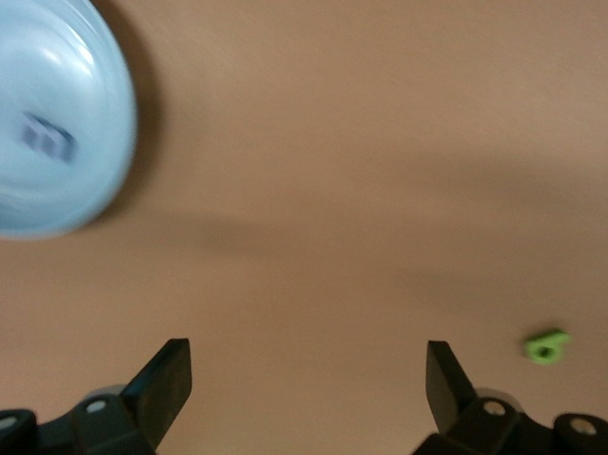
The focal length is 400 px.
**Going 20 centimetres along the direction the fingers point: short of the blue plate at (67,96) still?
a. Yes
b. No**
b

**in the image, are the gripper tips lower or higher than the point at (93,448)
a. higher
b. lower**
a

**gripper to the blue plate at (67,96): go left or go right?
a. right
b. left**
b

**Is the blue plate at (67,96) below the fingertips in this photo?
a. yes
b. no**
b

